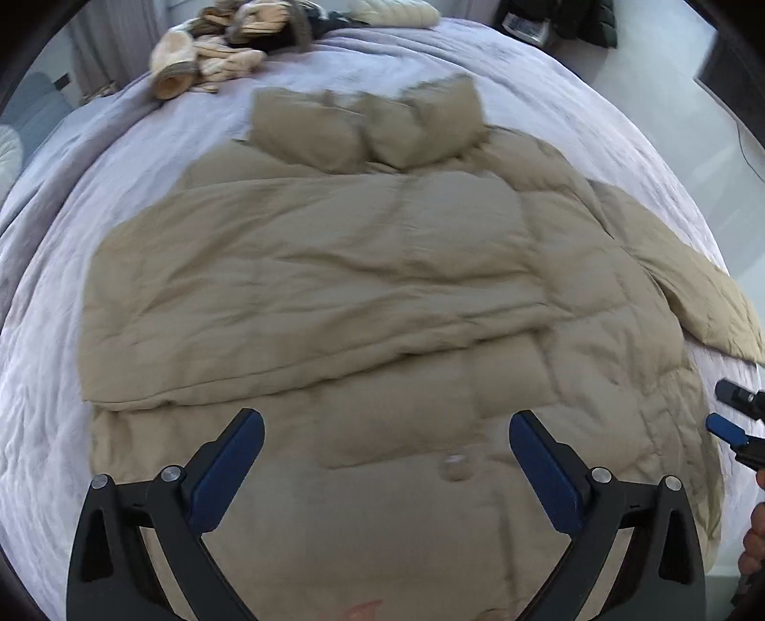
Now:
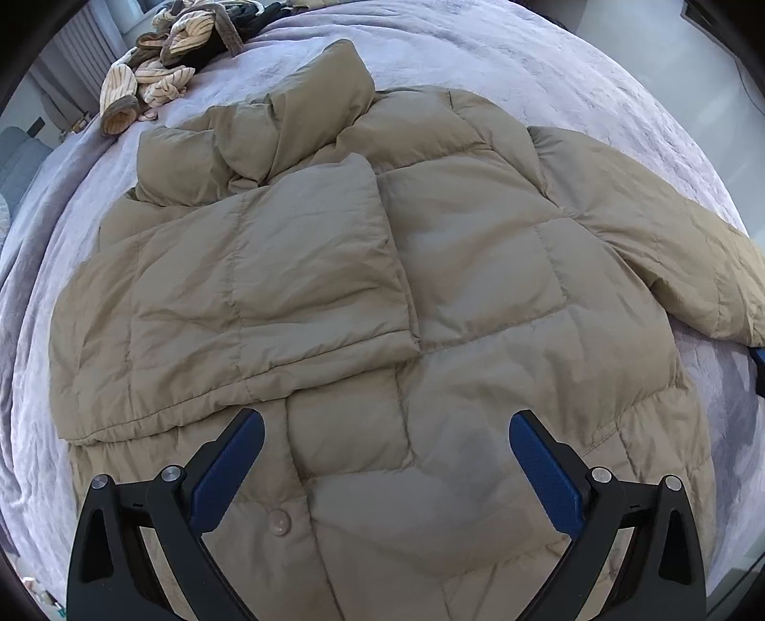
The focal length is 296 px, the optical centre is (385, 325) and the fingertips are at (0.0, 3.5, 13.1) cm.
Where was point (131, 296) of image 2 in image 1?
[260, 238]
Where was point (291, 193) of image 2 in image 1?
[452, 188]
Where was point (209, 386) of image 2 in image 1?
[392, 333]
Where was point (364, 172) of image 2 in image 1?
[506, 188]
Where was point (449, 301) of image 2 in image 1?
[560, 291]
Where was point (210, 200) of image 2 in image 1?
[345, 171]
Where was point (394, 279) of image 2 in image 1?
[540, 269]
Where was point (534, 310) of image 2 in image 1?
[611, 303]
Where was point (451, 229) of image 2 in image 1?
[556, 242]
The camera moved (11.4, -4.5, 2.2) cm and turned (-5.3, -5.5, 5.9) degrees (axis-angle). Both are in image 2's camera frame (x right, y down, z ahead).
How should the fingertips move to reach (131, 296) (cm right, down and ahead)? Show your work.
In image 1: (260, 238)
Lens distortion: too large to triangulate
Estimated depth ~ 15.6 cm
Right of the camera ~ -18.5 cm
Down from the camera ~ -2.1 cm
From the fingertips = (right, down, depth) - fingertips = (-18.5, -2.1, 15.6) - (0.0, 3.5, 13.1) = (-18.5, -5.6, 2.5) cm
Would closing now pinch that exact spot? no
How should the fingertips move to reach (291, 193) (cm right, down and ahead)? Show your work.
In image 1: (452, 188)
Lens distortion: too large to triangulate
Estimated depth ~ 16.3 cm
Right of the camera ~ -5.8 cm
Down from the camera ~ -8.1 cm
From the fingertips = (right, down, depth) - fingertips = (-5.8, -8.1, 16.3) - (0.0, 3.5, 13.1) = (-5.8, -11.6, 3.2) cm
Would closing now pinch that exact spot? no
